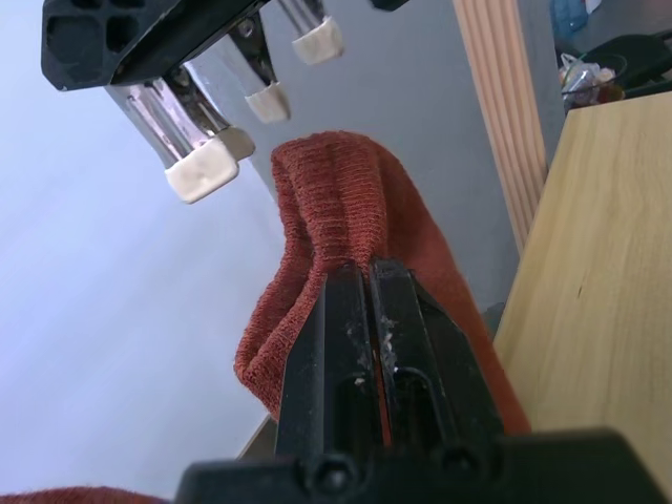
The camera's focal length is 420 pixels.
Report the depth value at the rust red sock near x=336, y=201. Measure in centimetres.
11.8 cm
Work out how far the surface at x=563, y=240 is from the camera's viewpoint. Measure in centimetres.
31.4 cm
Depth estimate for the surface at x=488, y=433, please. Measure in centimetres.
6.1 cm
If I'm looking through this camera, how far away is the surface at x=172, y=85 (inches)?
4.2 in
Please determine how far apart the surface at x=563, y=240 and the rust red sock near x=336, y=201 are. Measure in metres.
0.260 m
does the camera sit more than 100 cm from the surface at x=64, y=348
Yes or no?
no
